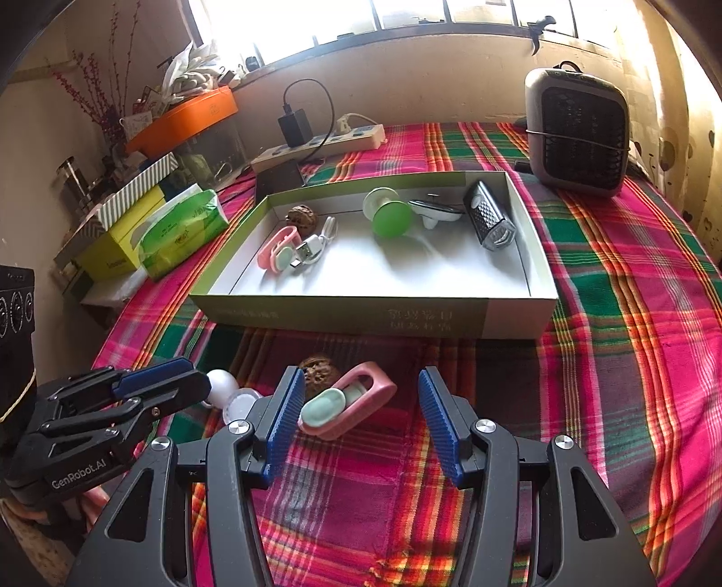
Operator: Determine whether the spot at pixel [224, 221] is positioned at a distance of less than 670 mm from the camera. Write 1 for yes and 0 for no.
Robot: 1
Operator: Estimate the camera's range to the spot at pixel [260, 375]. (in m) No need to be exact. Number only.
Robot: 0.17
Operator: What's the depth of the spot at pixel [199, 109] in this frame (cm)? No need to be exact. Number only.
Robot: 38
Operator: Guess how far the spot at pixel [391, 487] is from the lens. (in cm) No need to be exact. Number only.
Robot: 11
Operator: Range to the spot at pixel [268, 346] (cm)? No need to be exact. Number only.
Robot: 18
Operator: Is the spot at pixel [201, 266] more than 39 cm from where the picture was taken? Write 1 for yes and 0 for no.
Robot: 0
